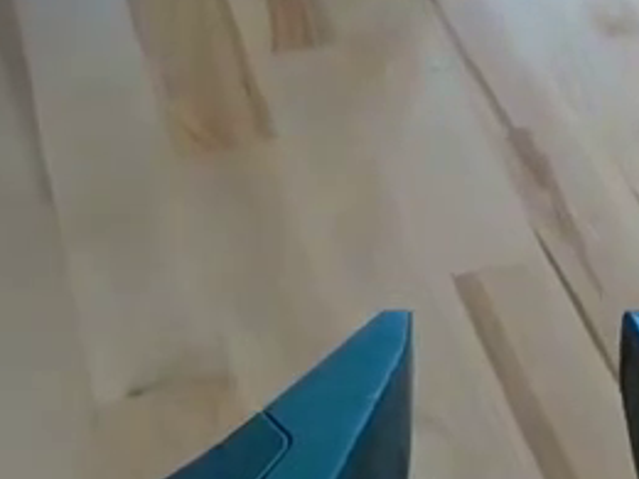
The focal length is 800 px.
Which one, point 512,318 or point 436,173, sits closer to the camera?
point 512,318

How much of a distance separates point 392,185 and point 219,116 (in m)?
0.076

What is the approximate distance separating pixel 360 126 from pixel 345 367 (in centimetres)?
26.8

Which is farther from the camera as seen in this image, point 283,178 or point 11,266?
point 283,178

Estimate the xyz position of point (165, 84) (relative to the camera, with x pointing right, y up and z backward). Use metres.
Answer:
(-0.062, 0.064, -0.350)

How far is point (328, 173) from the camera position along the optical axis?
0.333 m

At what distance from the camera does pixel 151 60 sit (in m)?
0.357

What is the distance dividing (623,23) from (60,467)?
335mm

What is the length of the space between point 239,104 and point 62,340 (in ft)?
0.399

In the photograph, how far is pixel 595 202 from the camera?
0.338 meters

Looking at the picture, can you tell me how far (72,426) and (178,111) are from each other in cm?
13.4

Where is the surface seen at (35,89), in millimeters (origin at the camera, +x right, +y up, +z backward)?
(-110, 59, -341)

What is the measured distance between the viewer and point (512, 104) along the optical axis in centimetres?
36.5

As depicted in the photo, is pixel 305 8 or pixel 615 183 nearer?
pixel 615 183

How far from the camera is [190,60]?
1.176 feet

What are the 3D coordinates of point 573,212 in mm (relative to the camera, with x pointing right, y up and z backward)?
(109, 12, -333)

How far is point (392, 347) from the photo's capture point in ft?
0.304

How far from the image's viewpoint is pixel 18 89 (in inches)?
13.39

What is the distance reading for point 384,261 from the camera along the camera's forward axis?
1.020 feet

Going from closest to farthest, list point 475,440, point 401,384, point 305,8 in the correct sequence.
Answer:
point 401,384, point 475,440, point 305,8

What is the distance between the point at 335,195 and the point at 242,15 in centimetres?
10.7

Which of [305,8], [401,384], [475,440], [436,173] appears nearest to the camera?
[401,384]

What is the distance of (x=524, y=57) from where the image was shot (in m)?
0.384
